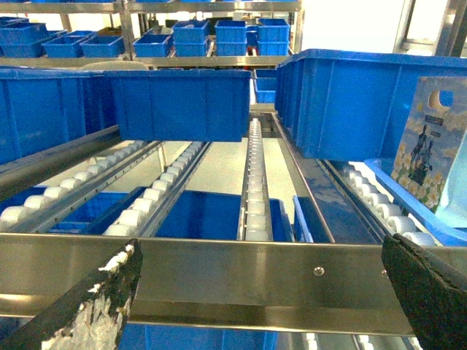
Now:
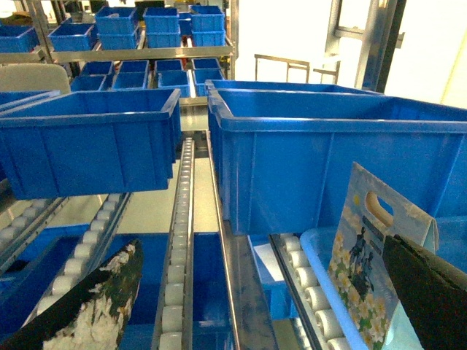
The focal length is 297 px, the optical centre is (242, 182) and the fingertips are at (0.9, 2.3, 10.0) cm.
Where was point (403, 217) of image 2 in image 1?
[461, 92]
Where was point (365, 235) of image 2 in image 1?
[427, 130]
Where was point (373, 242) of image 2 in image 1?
[434, 131]
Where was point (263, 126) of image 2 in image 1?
[341, 55]
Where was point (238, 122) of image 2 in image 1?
[320, 50]
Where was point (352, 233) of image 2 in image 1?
[414, 136]
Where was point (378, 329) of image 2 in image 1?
[434, 197]
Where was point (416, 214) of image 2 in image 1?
out of view
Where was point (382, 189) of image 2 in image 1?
[444, 82]
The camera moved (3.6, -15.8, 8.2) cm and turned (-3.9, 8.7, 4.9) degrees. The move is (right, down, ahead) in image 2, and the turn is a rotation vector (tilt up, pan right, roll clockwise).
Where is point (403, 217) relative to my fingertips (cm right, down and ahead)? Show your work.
Match in image 1: (461, 92)
Lens distortion: small
With the camera's turn undone = (461, 92) rotated by (3.9, -8.7, -4.9) degrees = (394, 63)
Parallax in y = 63 - 217 = -154 px
Pixels from centre = 63 - 182 = -119 px
Depth = (focal length × move down - pixels from centre × move ahead) / parallax = (297 × (-15.8) - (-119) × 8.2) / (-154) = (-4692.6 - (-975.8)) / (-154) = -3716.8 / (-154) = 24.1 cm
Right of the camera = (x - centre x) × depth / focal length = (403 - 242) × 24.1 / 297 = 13.1 cm
Down from the camera = (y - centre y) × depth / focal length = (217 - 182) × 24.1 / 297 = 2.8 cm
From the fingertips = (right, down, depth) - fingertips = (13.1, 2.8, 24.1) - (0.9, 2.3, 10.0) = (12.2, 0.5, 14.1) cm
Between the fingers? no
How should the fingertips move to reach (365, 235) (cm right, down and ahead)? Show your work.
Match in image 1: (427, 130)
Lens distortion: small
With the camera's turn undone = (427, 130) rotated by (3.9, -8.7, -4.9) degrees = (366, 101)
Parallax in y = 101 - 235 = -134 px
Pixels from centre = 101 - 182 = -81 px
Depth = (focal length × move down - pixels from centre × move ahead) / parallax = (297 × (-15.8) - (-81) × 8.2) / (-134) = (-4692.6 - (-664.2)) / (-134) = -4028.4 / (-134) = 30.1 cm
Right of the camera = (x - centre x) × depth / focal length = (365 - 242) × 30.1 / 297 = 12.5 cm
Down from the camera = (y - centre y) × depth / focal length = (235 - 182) × 30.1 / 297 = 5.4 cm
From the fingertips = (right, down, depth) - fingertips = (12.5, 5.4, 30.1) - (0.9, 2.3, 10.0) = (11.6, 3.1, 20.1) cm
Between the fingers? no
